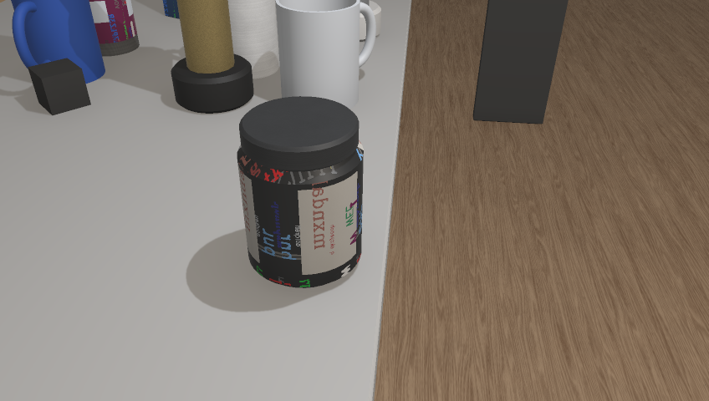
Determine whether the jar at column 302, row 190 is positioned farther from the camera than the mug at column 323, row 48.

No

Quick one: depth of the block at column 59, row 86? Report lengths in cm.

The block at column 59, row 86 appears at a camera distance of 55.0 centimetres.

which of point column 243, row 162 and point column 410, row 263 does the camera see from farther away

Seen from the camera, of point column 243, row 162 and point column 410, row 263 the further one is point column 410, row 263.

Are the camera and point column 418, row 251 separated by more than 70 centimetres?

Yes

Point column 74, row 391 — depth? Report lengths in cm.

By my estimate, point column 74, row 391 is 30.0 centimetres from the camera.

